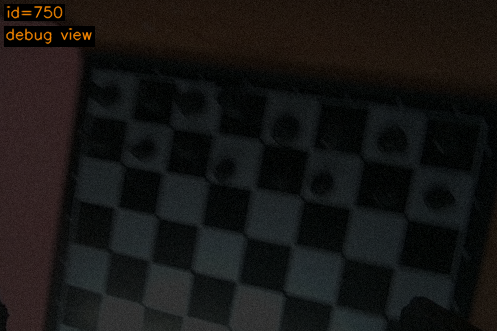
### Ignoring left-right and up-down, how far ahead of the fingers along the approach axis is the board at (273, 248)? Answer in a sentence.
Looking down the gripper's axis, the fingertips are behind the board at (273, 248) by 14.8 centimeters.

